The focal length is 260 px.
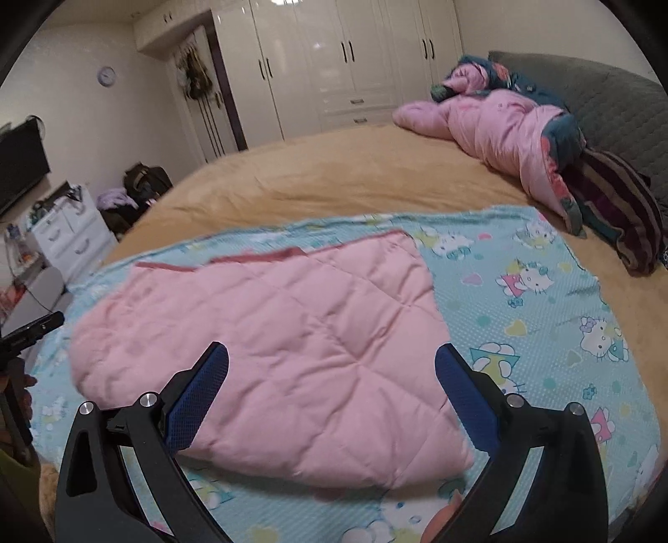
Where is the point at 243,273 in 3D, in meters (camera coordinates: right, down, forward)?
(-0.125, -0.002, 0.344)

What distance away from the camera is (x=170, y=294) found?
315 millimetres

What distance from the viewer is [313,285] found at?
0.942ft

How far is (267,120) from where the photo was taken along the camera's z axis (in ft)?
7.068

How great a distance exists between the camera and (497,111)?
1.788ft

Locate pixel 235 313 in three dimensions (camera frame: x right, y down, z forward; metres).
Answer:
(-0.105, 0.042, 0.263)

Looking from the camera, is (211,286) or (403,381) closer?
(403,381)

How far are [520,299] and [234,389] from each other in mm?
395

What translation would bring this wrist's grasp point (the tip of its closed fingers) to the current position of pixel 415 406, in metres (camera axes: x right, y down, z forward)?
(0.063, 0.064, 0.042)

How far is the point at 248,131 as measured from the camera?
2220 mm

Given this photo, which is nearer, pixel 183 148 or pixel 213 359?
pixel 213 359

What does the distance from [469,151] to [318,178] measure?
60.6 centimetres

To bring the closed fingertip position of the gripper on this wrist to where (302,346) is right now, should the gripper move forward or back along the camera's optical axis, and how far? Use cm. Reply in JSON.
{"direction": "forward", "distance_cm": 9.9}

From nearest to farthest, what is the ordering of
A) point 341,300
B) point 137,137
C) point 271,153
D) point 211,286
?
point 341,300
point 211,286
point 271,153
point 137,137

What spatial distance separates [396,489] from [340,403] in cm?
9.3

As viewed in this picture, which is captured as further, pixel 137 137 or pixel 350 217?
pixel 137 137

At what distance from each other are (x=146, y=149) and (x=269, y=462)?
2.979 m

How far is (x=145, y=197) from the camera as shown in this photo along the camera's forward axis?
164.2 cm

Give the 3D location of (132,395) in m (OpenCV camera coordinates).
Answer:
(-0.222, 0.134, 0.195)

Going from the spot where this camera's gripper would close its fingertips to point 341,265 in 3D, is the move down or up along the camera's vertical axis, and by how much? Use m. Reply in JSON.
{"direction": "up", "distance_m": 0.048}

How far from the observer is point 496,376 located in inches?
9.49

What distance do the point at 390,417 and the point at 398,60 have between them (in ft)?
8.897

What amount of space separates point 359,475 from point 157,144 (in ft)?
10.505

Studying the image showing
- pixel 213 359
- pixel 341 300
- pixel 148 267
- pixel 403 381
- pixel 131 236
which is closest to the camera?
pixel 213 359

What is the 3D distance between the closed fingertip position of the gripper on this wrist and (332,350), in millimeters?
102

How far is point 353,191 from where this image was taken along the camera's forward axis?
671 mm

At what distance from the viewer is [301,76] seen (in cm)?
186.8
